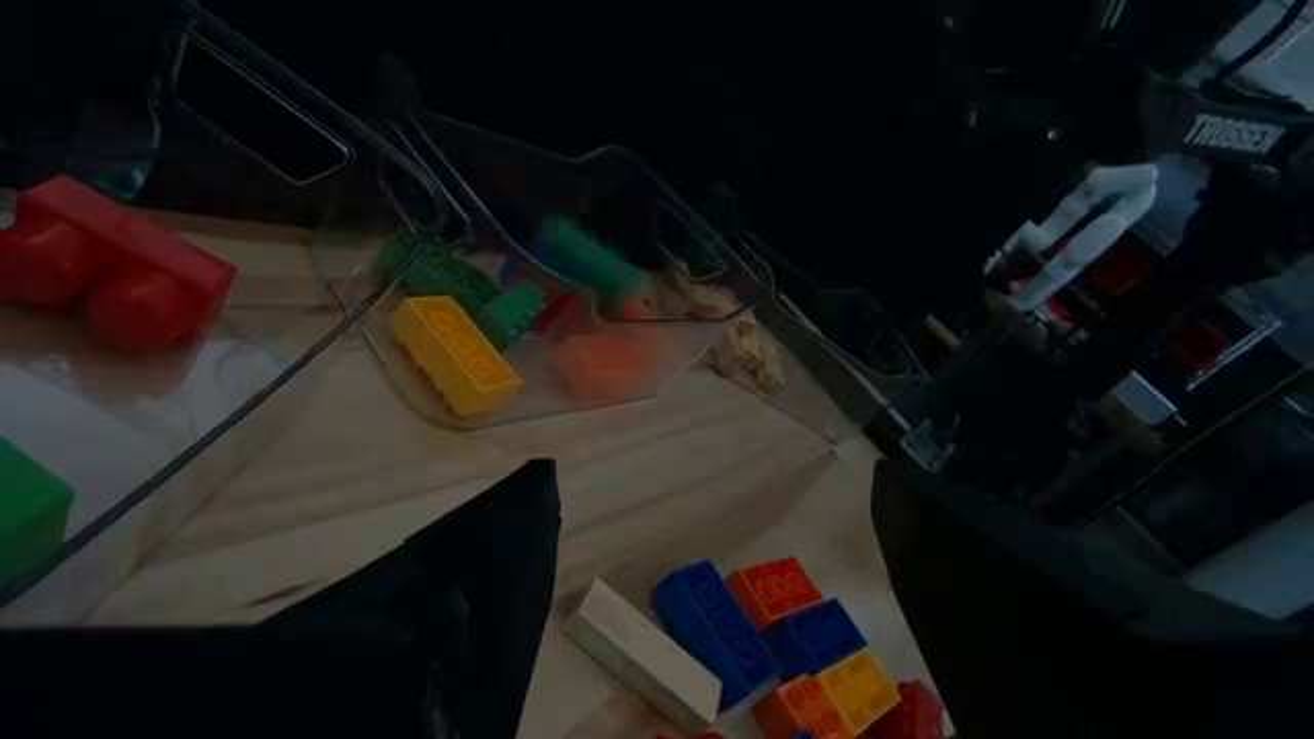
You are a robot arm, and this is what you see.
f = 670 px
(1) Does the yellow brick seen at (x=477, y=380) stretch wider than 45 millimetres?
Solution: nope
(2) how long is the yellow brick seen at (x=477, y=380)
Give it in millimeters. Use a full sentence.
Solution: Based on the photo, the length of the yellow brick seen at (x=477, y=380) is estimated at 72 millimetres.
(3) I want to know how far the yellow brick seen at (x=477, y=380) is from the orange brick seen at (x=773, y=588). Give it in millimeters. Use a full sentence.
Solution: Measured in 3D, the distance from the yellow brick seen at (x=477, y=380) to the orange brick seen at (x=773, y=588) is 197 millimetres.
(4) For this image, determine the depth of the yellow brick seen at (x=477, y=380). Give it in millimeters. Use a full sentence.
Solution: The yellow brick seen at (x=477, y=380) has a depth from the camera of 340 millimetres.
